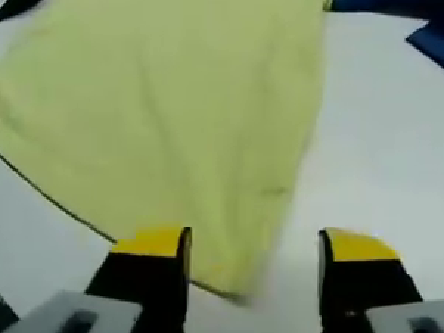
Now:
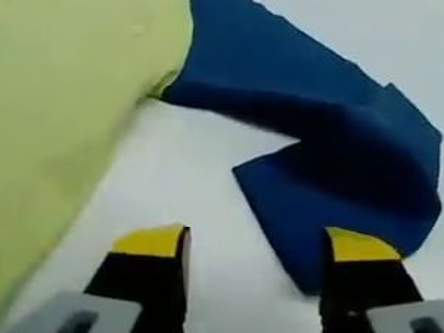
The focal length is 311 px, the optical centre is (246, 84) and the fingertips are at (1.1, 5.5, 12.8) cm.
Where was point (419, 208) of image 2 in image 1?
out of view
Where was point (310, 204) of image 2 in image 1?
out of view
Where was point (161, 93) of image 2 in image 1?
[330, 7]
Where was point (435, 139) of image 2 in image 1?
out of view
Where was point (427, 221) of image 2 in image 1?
out of view
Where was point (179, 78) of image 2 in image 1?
out of view
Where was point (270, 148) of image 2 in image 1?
[417, 26]
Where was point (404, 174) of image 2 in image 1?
out of view
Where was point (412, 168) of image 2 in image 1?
out of view
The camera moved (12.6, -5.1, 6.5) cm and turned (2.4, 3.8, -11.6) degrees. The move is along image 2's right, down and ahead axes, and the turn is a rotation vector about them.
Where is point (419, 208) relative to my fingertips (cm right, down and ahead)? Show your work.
Match in image 1: out of view, so can't triangulate
Depth ≈ 14.7 cm
Right of the camera ≈ 9.8 cm
Down from the camera ≈ 7.1 cm
From the fingertips = (right, down, depth) − fingertips = (9.8, 7.1, 14.7) − (1.1, 5.5, 12.8) = (8.7, 1.6, 1.9) cm
Would the fingertips close on that exact spot? no
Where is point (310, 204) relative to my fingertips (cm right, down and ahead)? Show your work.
Match in image 1: out of view, so can't triangulate
Depth ≈ 15.9 cm
Right of the camera ≈ 3.5 cm
Down from the camera ≈ 6.6 cm
From the fingertips = (right, down, depth) − fingertips = (3.5, 6.6, 15.9) − (1.1, 5.5, 12.8) = (2.4, 1.1, 3.1) cm
Would the fingertips close on that exact spot? no
